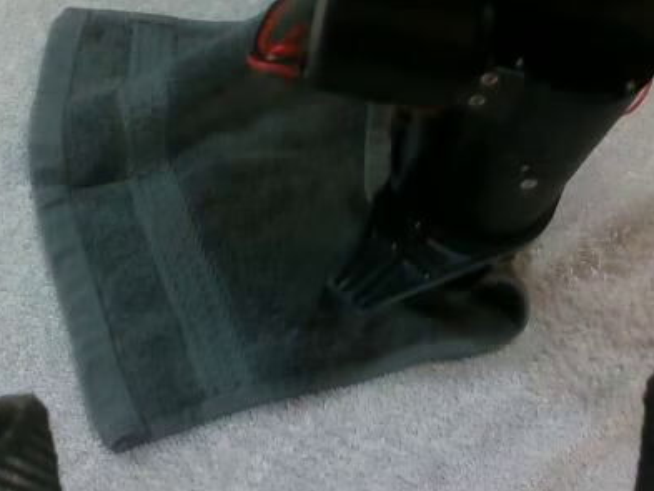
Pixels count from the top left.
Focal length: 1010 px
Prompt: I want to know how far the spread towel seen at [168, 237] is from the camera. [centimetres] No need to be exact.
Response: approximately 48 centimetres

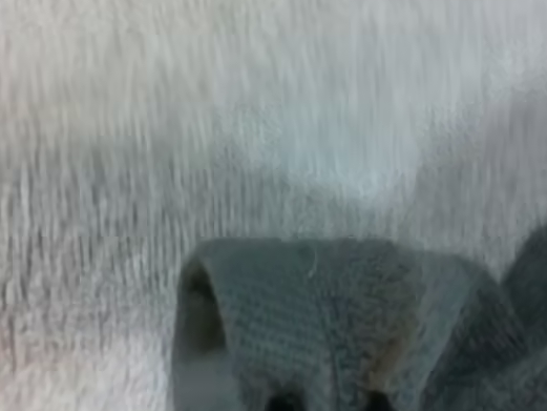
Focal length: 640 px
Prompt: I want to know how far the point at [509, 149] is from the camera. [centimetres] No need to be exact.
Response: approximately 18 centimetres

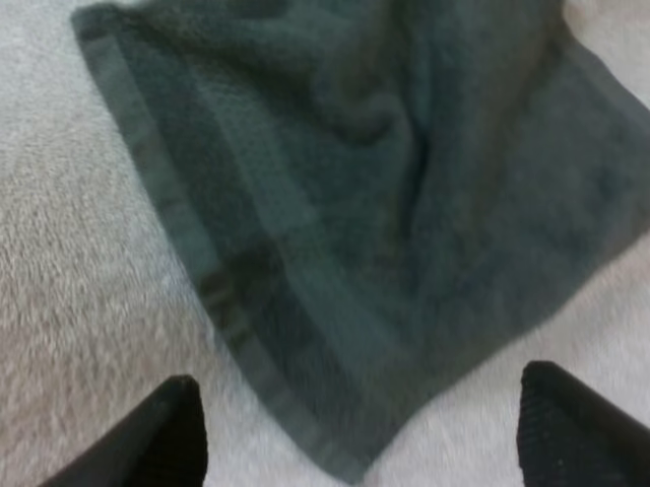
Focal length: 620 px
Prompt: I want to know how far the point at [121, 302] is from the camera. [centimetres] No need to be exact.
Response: approximately 30 centimetres

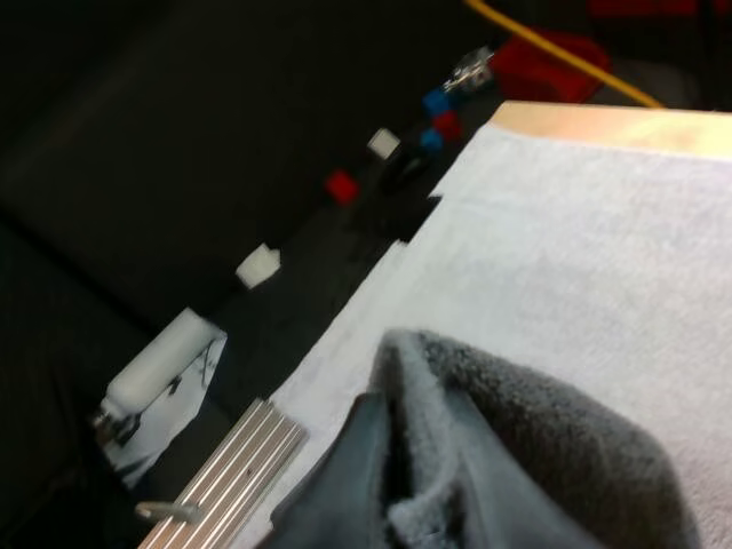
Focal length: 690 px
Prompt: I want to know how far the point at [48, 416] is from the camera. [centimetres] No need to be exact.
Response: approximately 112 centimetres

